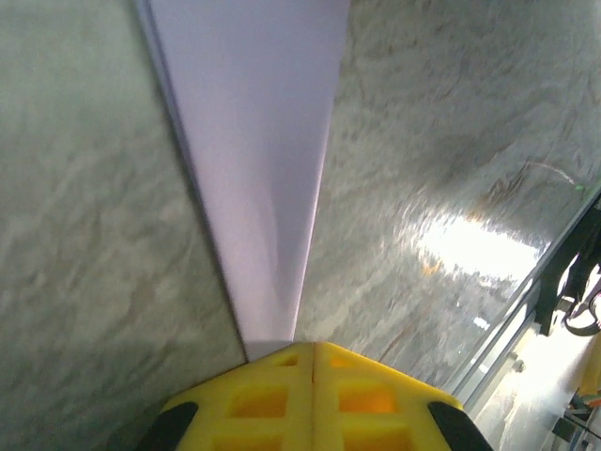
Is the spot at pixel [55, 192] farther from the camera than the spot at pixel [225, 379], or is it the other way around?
I'd go with the spot at pixel [225, 379].
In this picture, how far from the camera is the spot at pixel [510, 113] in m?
Its depth is about 0.127 m.
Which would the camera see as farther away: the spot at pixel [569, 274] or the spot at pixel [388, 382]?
The spot at pixel [569, 274] lies farther out.
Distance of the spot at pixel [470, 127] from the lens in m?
That's 0.112 m.
